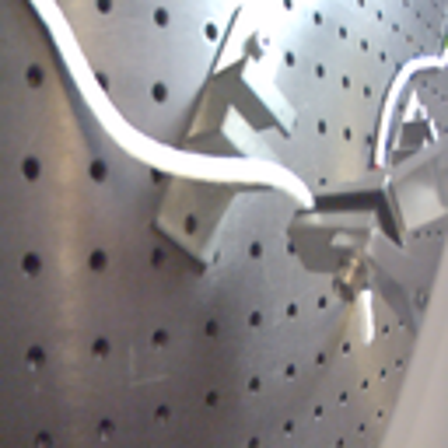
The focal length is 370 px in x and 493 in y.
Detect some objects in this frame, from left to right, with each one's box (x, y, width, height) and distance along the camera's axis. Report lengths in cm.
1. metal pegboard: [0, 0, 441, 448], 12.8 cm
2. white cable: [28, 0, 287, 210], 11.9 cm
3. gray metal bracket: [154, 7, 144, 259], 13.8 cm
4. white cable: [374, 52, 74, 116], 25.3 cm

